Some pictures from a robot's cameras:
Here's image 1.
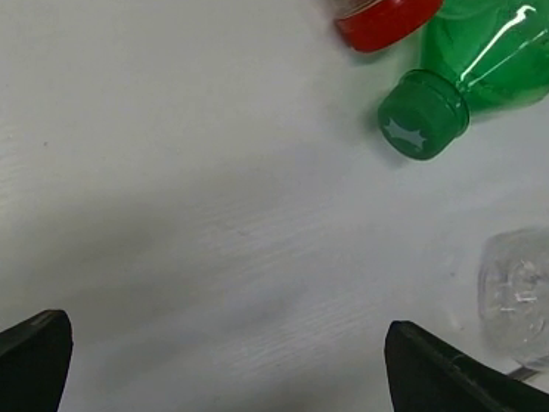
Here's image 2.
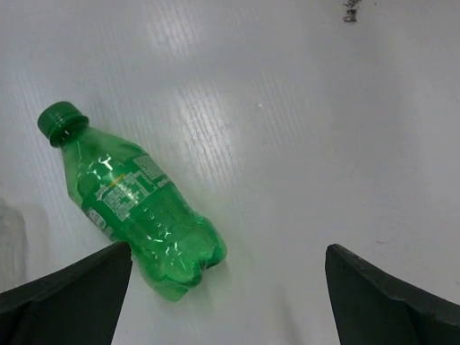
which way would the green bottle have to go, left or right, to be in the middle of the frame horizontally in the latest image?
right
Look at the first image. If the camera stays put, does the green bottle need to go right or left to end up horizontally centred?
left
